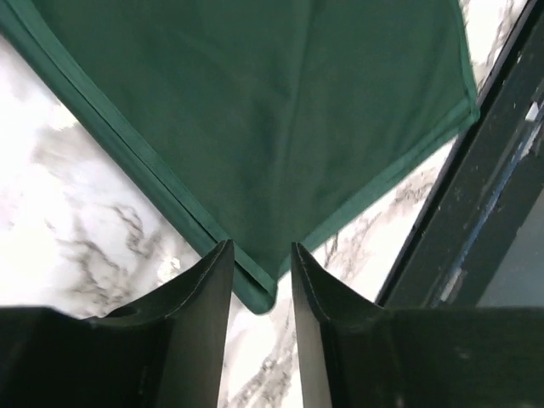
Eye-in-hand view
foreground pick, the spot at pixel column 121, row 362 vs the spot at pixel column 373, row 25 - The spot at pixel column 121, row 362
